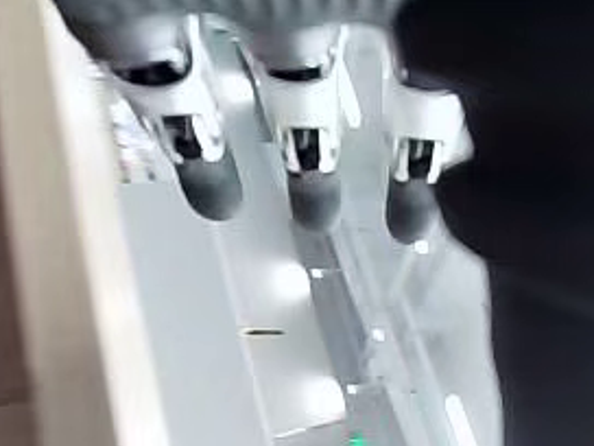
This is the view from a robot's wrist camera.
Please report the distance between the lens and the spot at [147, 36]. 10.3cm.
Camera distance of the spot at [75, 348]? 13.3cm.
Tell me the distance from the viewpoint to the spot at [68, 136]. 16.0cm.
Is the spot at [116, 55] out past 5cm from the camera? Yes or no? Yes.
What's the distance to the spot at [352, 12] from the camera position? 7.5cm.
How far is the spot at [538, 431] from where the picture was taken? 5.7cm.
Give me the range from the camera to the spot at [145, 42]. 10.7cm.
